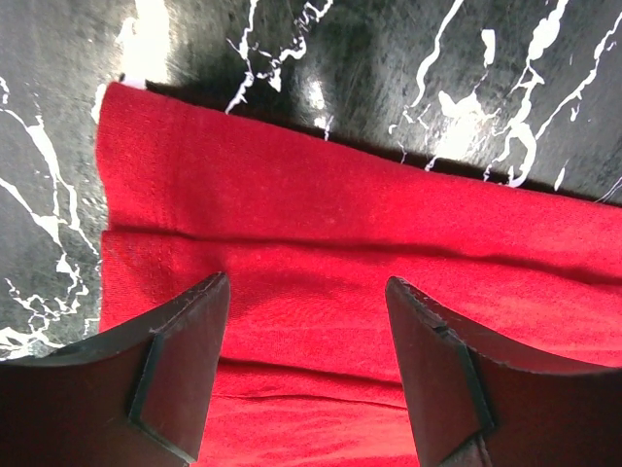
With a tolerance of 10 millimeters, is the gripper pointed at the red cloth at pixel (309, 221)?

no

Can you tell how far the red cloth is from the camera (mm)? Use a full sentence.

By my estimate, the red cloth is 143 millimeters from the camera.

